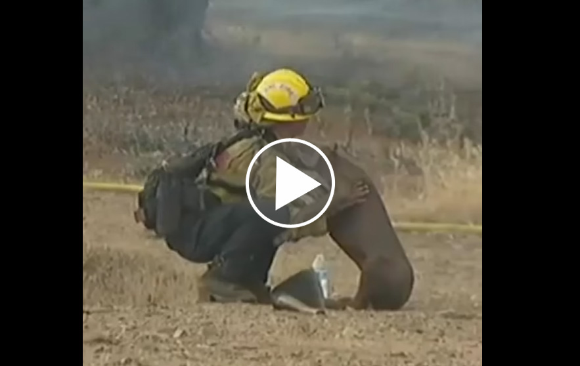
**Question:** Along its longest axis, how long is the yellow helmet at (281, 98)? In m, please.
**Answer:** About 0.35 meters.

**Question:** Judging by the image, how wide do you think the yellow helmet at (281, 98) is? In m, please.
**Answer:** About 0.23 meters.

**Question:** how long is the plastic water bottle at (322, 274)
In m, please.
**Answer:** About 0.19 meters.

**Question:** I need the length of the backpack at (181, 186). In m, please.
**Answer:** About 0.62 meters.

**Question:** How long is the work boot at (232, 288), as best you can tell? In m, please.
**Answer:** About 0.30 meters.

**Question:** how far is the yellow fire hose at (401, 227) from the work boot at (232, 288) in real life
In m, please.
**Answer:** About 0.76 meters.

